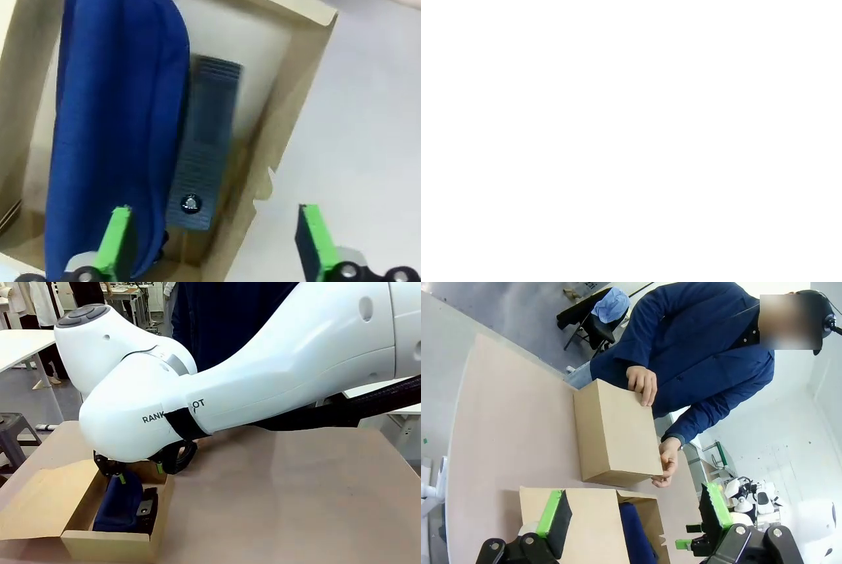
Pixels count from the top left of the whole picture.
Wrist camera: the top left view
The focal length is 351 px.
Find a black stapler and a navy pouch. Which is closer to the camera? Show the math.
Black stapler: pixel (204, 147), depth ≈ 25.2 cm
Navy pouch: pixel (119, 113), depth ≈ 22.3 cm
Compare the depths: 22.3 < 25.2
Answer: navy pouch
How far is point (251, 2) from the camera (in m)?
0.267
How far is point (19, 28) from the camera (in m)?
0.202
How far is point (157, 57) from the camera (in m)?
0.227
